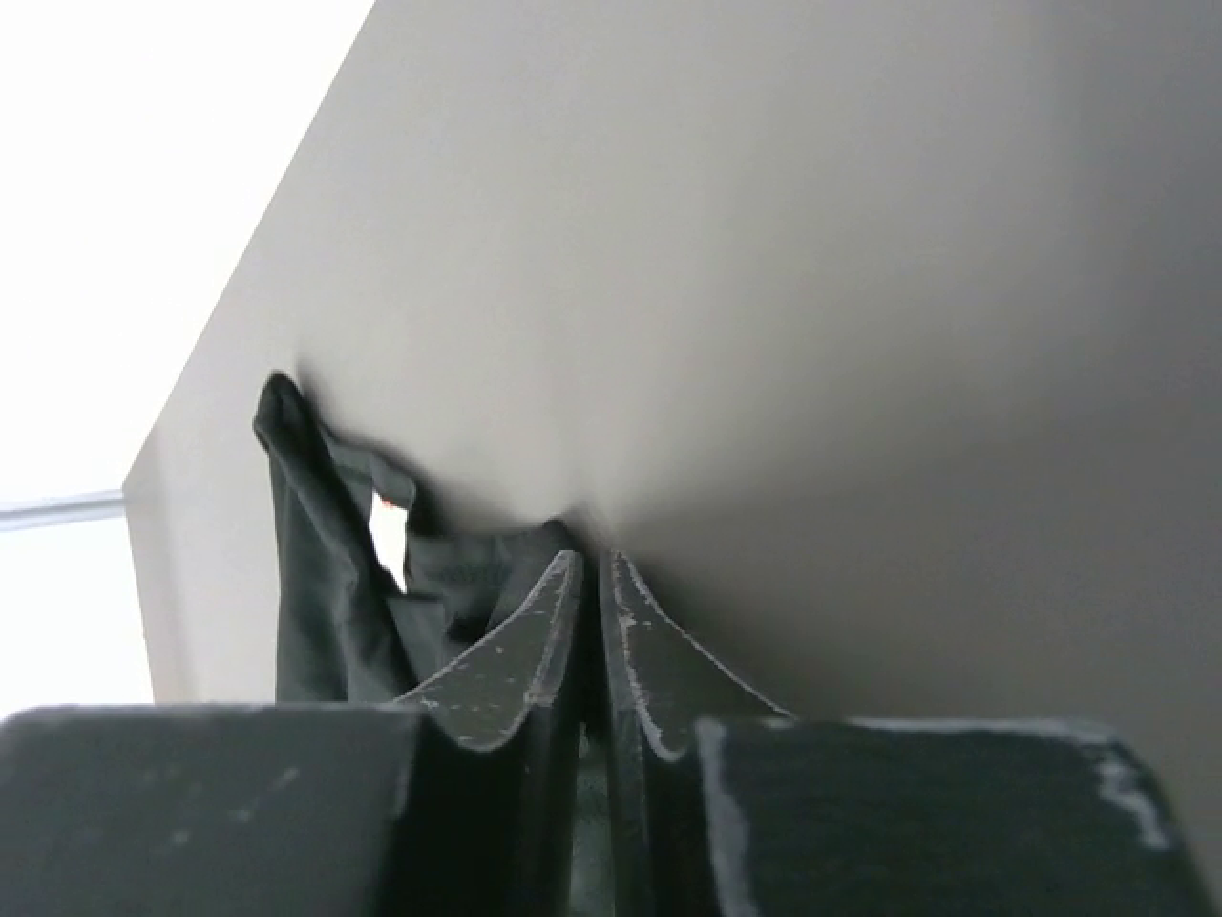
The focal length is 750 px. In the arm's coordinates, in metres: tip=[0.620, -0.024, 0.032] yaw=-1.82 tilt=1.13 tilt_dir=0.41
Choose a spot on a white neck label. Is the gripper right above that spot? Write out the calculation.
White neck label: pixel (386, 537)
Going straight down, the gripper lands at: (627, 560)
Error right in the image ≈ -0.114 m
Error up in the image ≈ -0.011 m (measured in the arm's xy plane; from this camera angle, the point appears above the landing spot)
Image right, in the arm's axes = (cos(yaw), sin(yaw)) = (cos(-1.82), sin(-1.82)) = (-0.247, -0.969)
Image up, in the arm's axes = (-sin(yaw), cos(yaw)) = (0.969, -0.247)
Move = error right × image right + error up × image up = -0.114 × (-0.247, -0.969) + (-0.011) × (0.969, -0.247) = (0.017, 0.113) m
Target = tip + move = (0.620, -0.024) + (0.017, 0.113) = (0.637, 0.089) m
Distance to move = √(0.017² + 0.113²) = 0.114 m
Lined up (within 0.02 m)? 0.114 ≥ 0.02, so no
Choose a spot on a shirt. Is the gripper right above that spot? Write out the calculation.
Shirt: pixel (316, 575)
Going straight down, the gripper lands at: (627, 560)
Error right in the image ≈ -0.172 m
Error up in the image ≈ -0.033 m
Image right, in the arm's axes = (cos(yaw), sin(yaw)) = (cos(-1.82), sin(-1.82)) = (-0.247, -0.969)
Image up, in the arm's axes = (-sin(yaw), cos(yaw)) = (0.969, -0.247)
Move = error right × image right + error up × image up = -0.172 × (-0.247, -0.969) + (-0.033) × (0.969, -0.247) = (0.011, 0.175) m
Target = tip + move = (0.620, -0.024) + (0.011, 0.175) = (0.631, 0.151) m
Distance to move = √(0.011² + 0.175²) = 0.175 m
Lined up (within 0.02 m)? 0.175 ≥ 0.02, so no
